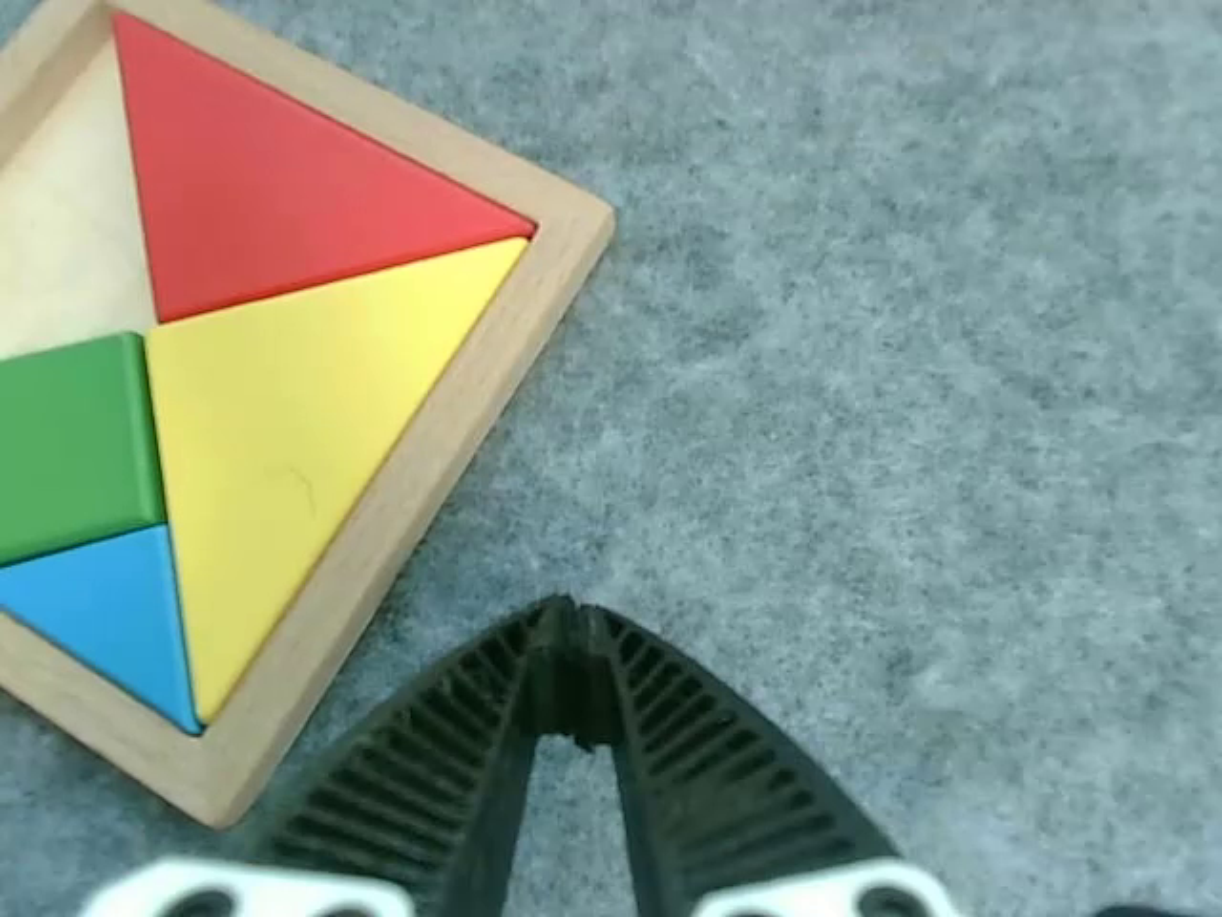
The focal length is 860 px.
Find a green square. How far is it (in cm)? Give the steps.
Pixel: (79, 440)
Opposite edges: (57, 348), (84, 543)
Apparent size = √((84 − 57)² + (543 − 348)²) = 197 px
Physical size ≈ 3.5 cm
Depth = focal length × physical size ÷ apparent size = 860 × 3.5 ÷ 197 = 15.3 cm
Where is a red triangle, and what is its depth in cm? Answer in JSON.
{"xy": [270, 199], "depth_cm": 15.6}
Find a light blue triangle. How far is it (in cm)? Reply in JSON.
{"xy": [100, 600], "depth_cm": 13.8}
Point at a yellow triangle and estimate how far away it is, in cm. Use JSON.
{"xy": [287, 396], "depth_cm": 14.6}
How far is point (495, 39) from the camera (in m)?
0.174
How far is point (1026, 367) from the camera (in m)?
0.154
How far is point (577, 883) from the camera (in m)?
0.134
